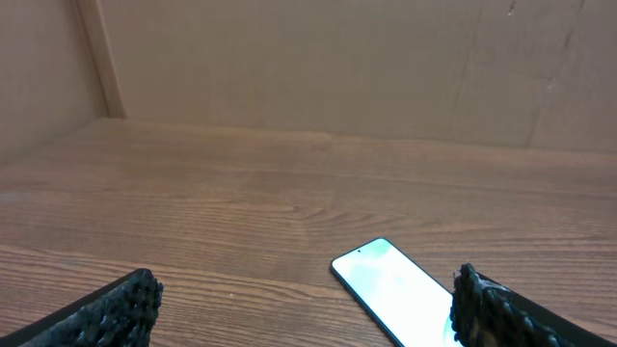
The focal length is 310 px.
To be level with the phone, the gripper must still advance 13.1 centimeters.
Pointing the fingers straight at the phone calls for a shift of 8.5 centimeters to the right and 15.1 centimeters down.
